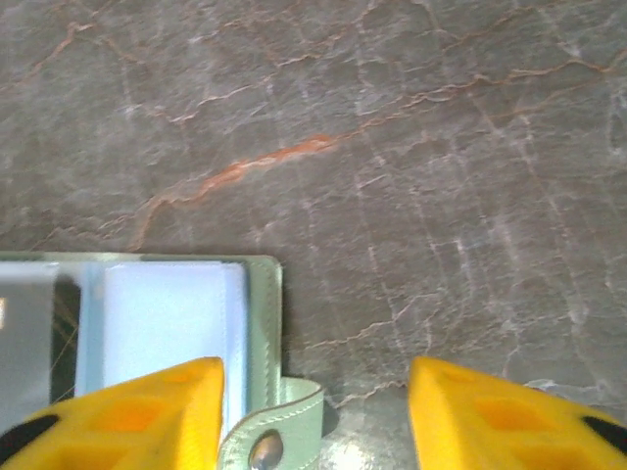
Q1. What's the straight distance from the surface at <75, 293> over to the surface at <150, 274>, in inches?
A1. 1.3 inches

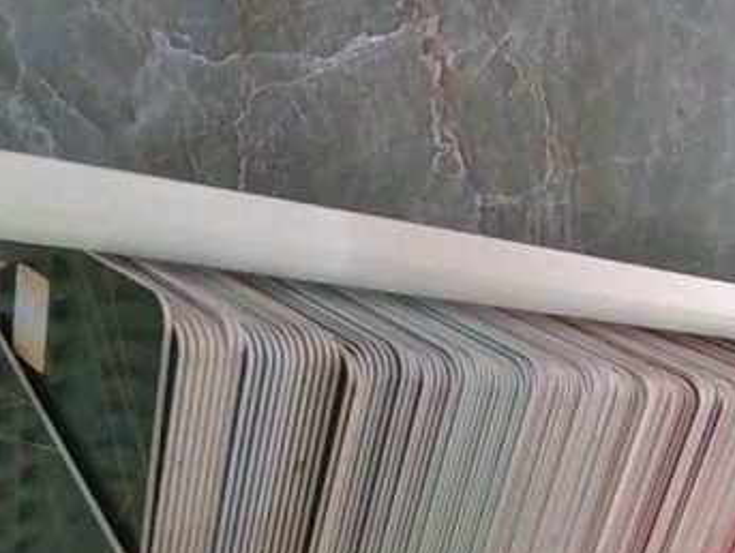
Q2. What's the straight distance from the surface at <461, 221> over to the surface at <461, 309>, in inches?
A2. 1.8 inches

